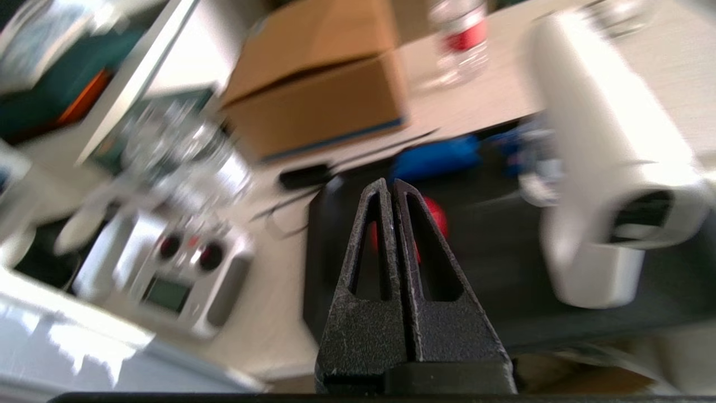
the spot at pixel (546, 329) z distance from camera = 335 mm
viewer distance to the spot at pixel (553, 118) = 277 mm
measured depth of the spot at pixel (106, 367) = 290 mm
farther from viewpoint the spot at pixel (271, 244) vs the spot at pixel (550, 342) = The spot at pixel (271, 244)
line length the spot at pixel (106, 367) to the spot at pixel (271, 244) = 289 mm
